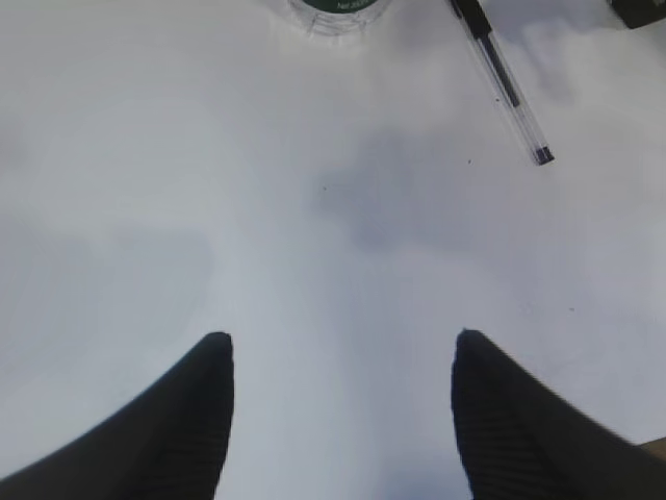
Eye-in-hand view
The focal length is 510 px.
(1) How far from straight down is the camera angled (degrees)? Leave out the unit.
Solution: 6
